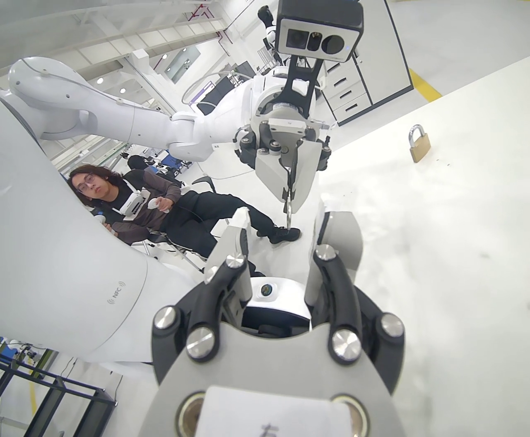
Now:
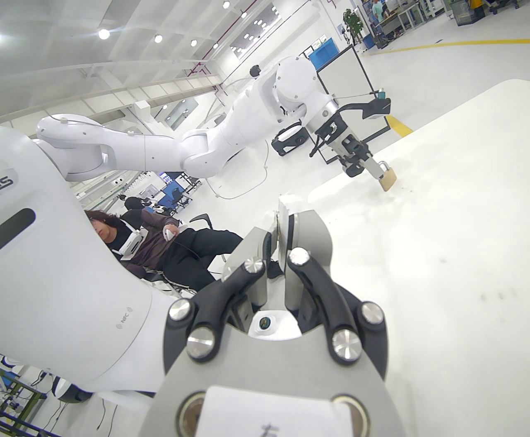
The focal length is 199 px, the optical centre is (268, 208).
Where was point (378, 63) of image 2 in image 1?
[405, 12]
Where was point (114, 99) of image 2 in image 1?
[111, 48]
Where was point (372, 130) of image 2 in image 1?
[394, 89]
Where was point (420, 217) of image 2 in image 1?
[458, 196]
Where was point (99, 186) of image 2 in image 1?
[101, 144]
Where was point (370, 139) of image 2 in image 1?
[390, 99]
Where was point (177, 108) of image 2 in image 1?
[177, 58]
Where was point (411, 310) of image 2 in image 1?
[439, 307]
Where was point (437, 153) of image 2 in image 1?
[483, 120]
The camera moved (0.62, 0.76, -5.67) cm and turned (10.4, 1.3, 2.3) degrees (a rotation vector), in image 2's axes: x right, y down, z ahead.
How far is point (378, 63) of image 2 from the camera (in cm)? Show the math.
In image 1: (405, 12)
Lens distortion: too large to triangulate
Depth by eye ≈ 404.7 cm
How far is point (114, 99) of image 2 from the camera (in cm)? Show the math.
In image 1: (111, 48)
Lens distortion: too large to triangulate
Depth by eye ≈ 390.5 cm
